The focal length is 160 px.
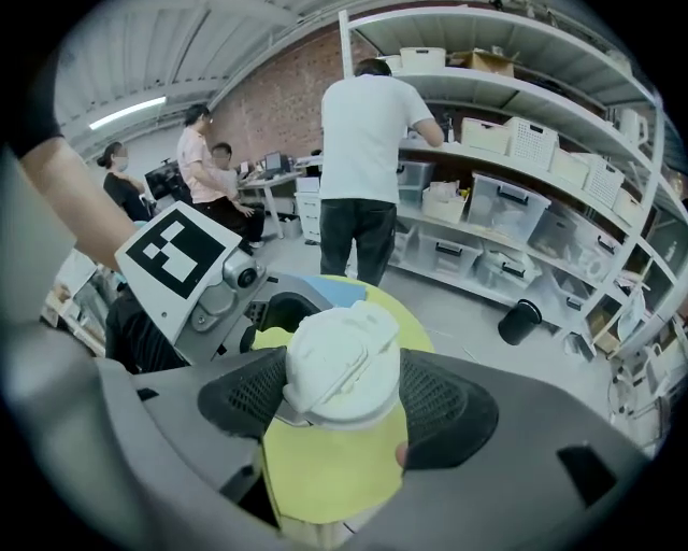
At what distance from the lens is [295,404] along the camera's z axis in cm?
8.8

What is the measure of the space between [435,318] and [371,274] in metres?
0.639

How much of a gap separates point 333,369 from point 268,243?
2133mm

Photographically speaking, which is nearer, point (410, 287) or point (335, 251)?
point (335, 251)

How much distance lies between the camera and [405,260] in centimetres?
121.8

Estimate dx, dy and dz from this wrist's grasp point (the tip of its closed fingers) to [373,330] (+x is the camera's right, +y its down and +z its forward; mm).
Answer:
(28, -11, 5)

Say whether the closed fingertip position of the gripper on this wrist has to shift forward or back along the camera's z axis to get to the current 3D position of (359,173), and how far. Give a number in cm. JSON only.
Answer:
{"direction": "forward", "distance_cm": 43.5}

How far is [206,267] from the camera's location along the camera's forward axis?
0.337 ft

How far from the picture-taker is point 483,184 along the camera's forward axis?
0.616 m

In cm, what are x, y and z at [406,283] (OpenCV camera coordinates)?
(51.3, 9.8, 128.6)

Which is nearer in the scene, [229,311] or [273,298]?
[229,311]

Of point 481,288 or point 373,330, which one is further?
point 481,288

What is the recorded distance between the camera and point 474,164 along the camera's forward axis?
94.8 cm

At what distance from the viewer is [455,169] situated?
1.061 m

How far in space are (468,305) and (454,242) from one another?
1.784 ft

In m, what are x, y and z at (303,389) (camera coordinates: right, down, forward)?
(-0.027, 0.077, 0.092)

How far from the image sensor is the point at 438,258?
3.521 feet

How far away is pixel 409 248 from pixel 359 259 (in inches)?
23.38

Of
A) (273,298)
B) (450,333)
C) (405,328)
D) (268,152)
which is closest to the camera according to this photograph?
(273,298)

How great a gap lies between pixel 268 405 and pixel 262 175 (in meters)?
2.357

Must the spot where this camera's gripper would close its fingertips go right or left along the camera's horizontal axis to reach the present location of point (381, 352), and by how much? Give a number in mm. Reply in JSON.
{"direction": "right", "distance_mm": 32}

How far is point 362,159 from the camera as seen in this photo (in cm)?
51.2

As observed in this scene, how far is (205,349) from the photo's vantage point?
0.093 metres

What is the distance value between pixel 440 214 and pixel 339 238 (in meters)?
0.623

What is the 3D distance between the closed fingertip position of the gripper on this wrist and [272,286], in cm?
9.3

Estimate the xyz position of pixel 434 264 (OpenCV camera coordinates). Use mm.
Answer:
(671, -55, 1116)

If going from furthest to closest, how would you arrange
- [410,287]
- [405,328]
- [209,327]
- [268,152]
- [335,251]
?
[268,152] → [410,287] → [335,251] → [405,328] → [209,327]
